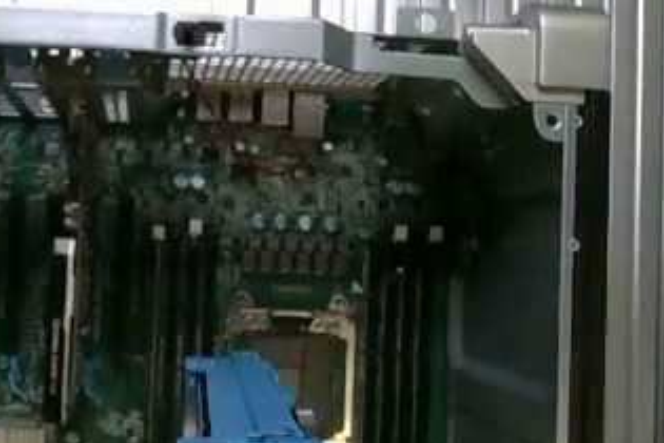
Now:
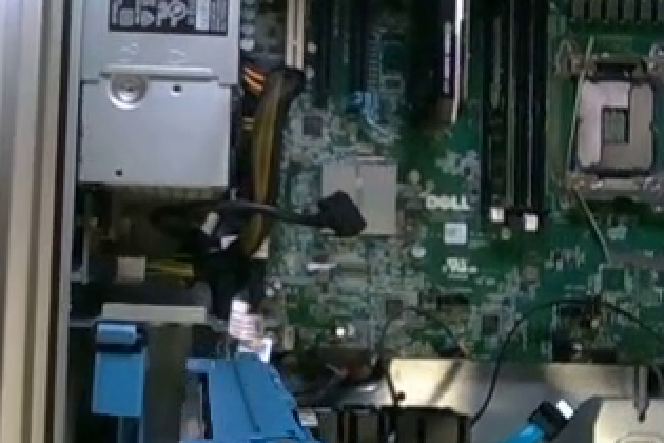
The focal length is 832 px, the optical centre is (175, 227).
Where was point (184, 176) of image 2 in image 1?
out of view
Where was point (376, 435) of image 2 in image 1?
out of view
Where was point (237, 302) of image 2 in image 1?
out of view
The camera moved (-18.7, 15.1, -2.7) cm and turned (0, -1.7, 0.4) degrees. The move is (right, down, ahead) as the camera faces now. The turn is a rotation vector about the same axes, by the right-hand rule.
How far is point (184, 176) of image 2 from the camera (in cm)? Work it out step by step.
In image 1: out of view, so can't triangulate
Depth by eye ≈ 35.0 cm
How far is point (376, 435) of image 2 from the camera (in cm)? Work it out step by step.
In image 1: out of view, so can't triangulate
Depth by eye ≈ 41.9 cm
